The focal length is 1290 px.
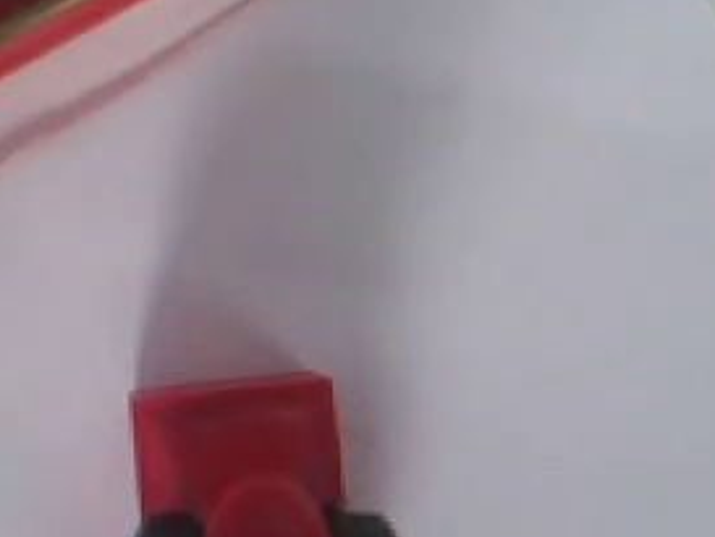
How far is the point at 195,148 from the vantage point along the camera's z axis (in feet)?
0.474

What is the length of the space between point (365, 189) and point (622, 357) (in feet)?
0.117

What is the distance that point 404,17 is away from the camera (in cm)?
14.8

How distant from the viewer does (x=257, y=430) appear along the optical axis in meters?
0.130

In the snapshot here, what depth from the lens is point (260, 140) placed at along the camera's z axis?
146 mm

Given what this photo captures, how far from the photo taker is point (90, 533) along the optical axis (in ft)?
0.466

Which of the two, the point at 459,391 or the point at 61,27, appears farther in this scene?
the point at 459,391

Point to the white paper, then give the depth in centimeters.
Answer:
(514,302), 15.1 centimeters

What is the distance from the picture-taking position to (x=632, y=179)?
15.3 centimetres

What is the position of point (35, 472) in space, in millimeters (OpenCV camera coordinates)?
(-36, 23, 141)

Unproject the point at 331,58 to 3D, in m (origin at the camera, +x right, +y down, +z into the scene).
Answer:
(-0.003, -0.024, 0.147)

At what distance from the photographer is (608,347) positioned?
0.153 metres

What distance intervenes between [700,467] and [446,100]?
0.052m

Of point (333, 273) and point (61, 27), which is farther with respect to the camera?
point (333, 273)

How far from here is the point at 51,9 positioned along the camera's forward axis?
123 millimetres

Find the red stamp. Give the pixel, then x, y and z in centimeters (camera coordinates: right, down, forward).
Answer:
[237, 444], at (-1.2, 1.8, 13.0)

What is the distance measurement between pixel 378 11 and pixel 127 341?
47mm
